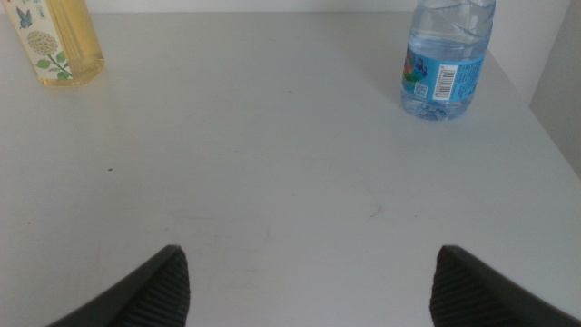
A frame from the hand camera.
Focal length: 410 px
(1) which way to nudge the arm for the tea bottle, left or right
Tell me briefly.
Solution: Relative to my fingers, the tea bottle is on my left.
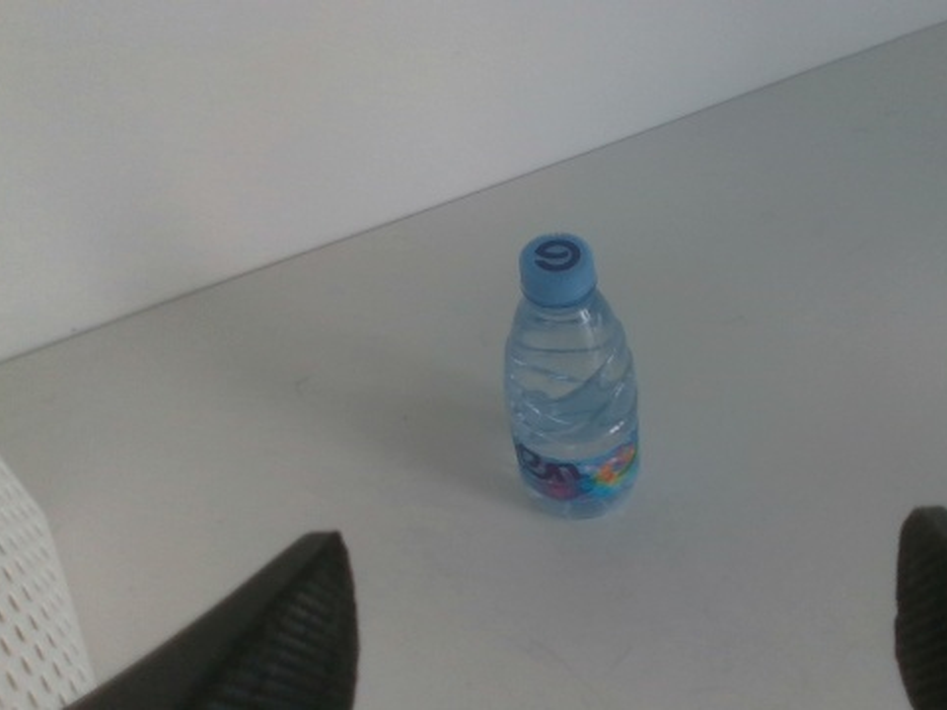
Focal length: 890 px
(2) which way to nudge the arm for the bottle near (573, 405), left or right
Tell me briefly.
Solution: Relative to my fingers, the bottle near (573, 405) is on my left.
